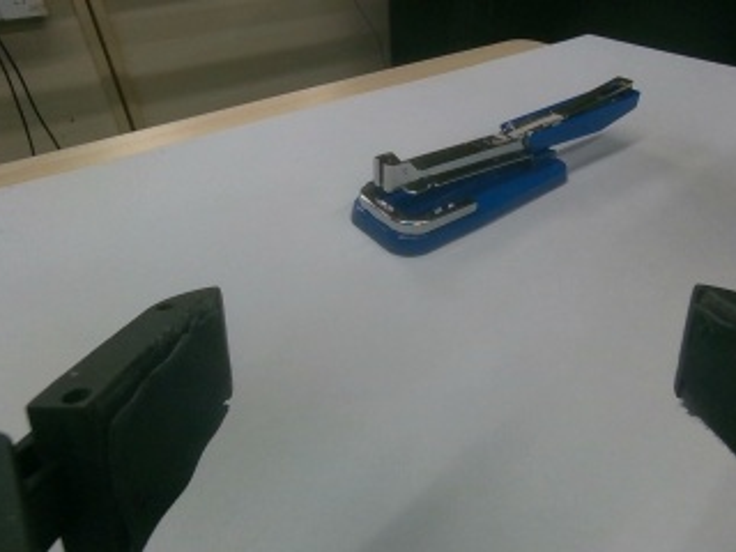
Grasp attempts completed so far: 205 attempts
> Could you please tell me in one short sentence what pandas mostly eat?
Giant pandas mostly eat bamboo.
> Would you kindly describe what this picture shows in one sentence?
An opened blue and silver stapler rests on a white tabletop, with two dark gripper fingers in the foreground.
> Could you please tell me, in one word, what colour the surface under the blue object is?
White
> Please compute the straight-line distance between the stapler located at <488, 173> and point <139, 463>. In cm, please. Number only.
24.5
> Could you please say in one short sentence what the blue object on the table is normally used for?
It is used to fasten sheets of paper together with staples.
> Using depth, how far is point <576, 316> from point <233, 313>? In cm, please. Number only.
15.1
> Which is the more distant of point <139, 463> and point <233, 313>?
point <233, 313>
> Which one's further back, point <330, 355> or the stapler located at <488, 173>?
stapler located at <488, 173>
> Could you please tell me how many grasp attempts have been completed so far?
205 attempts
